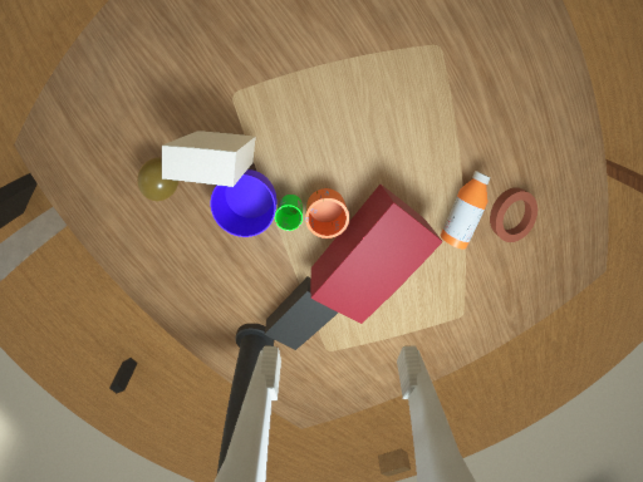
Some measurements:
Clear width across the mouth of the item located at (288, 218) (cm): 4.0
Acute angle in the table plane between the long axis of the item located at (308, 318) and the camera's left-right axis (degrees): 51
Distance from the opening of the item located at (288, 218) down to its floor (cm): 5.3
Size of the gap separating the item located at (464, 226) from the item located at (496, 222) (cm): 4.6
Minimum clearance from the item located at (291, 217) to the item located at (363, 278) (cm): 8.0
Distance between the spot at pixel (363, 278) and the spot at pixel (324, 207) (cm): 13.6
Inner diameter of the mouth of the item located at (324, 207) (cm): 6.0
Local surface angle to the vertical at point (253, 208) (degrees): 90
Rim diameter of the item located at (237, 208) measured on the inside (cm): 9.9
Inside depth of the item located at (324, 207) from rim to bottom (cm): 4.9
